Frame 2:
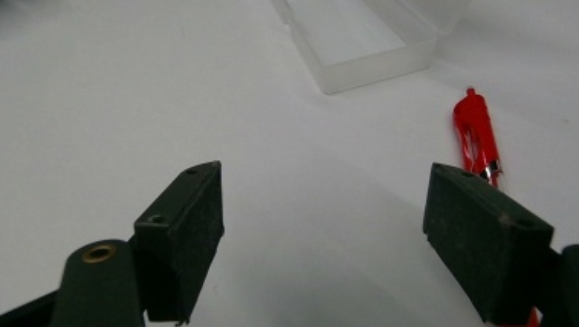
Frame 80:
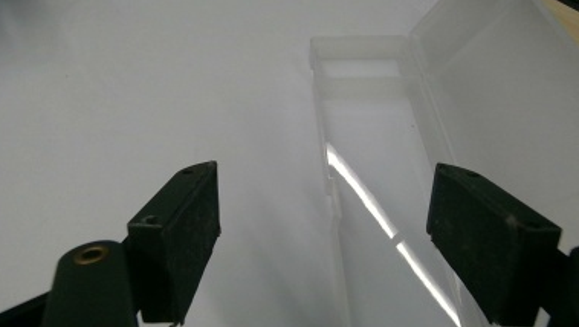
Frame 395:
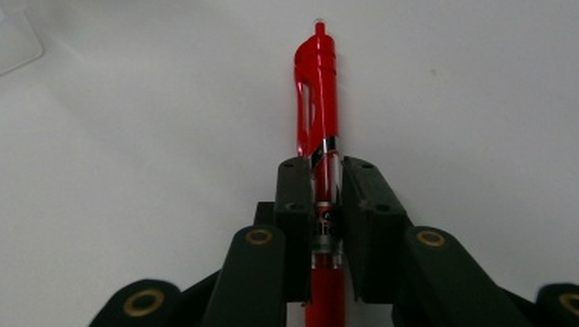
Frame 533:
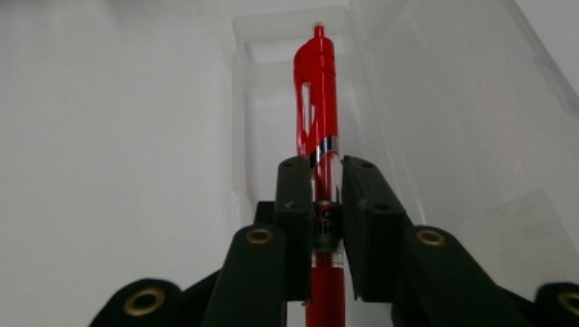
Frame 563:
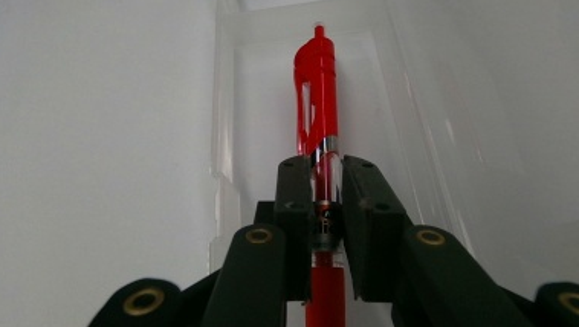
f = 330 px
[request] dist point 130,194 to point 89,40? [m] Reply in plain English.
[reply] Estimated: 0.097 m.
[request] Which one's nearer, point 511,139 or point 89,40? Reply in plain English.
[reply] I'd say point 511,139.
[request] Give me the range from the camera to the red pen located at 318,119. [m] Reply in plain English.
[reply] That's 0.098 m.
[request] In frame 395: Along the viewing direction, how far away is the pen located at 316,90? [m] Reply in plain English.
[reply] I'd say 0.103 m.
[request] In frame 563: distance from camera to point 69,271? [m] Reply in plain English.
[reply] The camera is 0.124 m from point 69,271.
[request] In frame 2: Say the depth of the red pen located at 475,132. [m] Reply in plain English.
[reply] Depth: 0.155 m.
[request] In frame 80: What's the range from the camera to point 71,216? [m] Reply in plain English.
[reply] Point 71,216 sits about 0.187 m away.
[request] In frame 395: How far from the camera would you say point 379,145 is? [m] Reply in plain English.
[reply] Its depth is about 0.121 m.
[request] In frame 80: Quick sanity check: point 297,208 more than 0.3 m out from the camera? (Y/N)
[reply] N.
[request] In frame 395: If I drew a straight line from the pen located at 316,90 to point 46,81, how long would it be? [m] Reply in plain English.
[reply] Estimated: 0.112 m.
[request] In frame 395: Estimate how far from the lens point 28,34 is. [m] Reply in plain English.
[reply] Approximately 0.131 m.
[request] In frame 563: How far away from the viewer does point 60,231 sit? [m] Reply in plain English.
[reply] It's about 0.131 m away.
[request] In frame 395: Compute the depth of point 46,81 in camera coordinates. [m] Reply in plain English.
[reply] 0.133 m from the camera.
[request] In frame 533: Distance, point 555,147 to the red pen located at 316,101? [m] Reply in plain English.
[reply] Roughly 0.149 m in a straight line.
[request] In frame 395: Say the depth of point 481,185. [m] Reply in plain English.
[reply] It's about 0.116 m away.
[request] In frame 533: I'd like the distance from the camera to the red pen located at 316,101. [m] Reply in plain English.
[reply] It's roughly 0.099 m from the lens.
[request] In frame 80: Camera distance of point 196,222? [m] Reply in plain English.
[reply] The depth is 0.082 m.
